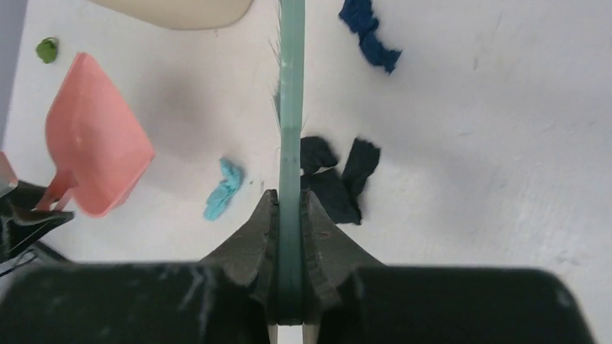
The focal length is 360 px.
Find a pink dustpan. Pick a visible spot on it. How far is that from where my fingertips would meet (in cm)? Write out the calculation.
Where the fingertips would meet: pixel (291, 198), depth ≈ 14.9 cm
Pink dustpan: pixel (99, 146), depth ≈ 39.8 cm
Ahead = object depth - fingertip depth = 39.8 - 14.9 = 24.9 cm
Right of the fingertips ≈ -21.4 cm
Down from the fingertips ≈ -2.6 cm
Straight-line distance = √(ahead² + right² + down²) = √(24.9² + (-21.4)² + (-2.6)²) = 32.9 cm
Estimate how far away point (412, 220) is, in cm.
36.2
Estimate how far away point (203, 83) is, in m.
0.490
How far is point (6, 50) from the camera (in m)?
0.722
